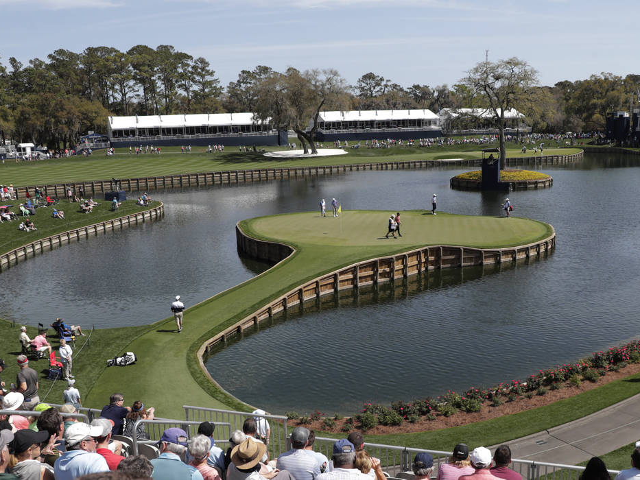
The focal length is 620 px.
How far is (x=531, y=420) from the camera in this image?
20159mm

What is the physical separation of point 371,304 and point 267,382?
12246mm

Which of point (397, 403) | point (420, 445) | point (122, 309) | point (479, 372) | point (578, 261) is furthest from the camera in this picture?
point (578, 261)

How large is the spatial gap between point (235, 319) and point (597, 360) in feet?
56.5

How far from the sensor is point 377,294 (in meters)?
39.8

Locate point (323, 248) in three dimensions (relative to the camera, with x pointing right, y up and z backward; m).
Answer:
(0.24, -0.62, -44.67)

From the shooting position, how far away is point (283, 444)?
19.9 metres

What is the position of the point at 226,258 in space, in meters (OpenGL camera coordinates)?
(-7.52, -1.46, -49.51)

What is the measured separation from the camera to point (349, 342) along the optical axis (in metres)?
31.7

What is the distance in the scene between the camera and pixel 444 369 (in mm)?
27812

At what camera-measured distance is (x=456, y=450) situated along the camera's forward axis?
422 inches

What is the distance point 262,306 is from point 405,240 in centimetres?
1619

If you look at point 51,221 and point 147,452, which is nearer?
point 147,452

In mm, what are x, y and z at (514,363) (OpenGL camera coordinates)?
(8841, -5622, -28302)

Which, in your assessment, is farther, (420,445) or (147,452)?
(420,445)

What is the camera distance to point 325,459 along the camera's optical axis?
10.7 m

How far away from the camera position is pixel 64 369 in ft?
81.7

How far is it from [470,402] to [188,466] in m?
15.2

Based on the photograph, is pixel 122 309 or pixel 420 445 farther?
pixel 122 309

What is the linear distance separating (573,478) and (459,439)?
174 inches

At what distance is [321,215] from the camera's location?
192ft

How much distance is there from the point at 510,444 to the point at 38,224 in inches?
2102

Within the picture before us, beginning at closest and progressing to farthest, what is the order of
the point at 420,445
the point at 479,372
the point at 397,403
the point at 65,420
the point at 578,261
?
the point at 65,420 → the point at 420,445 → the point at 397,403 → the point at 479,372 → the point at 578,261
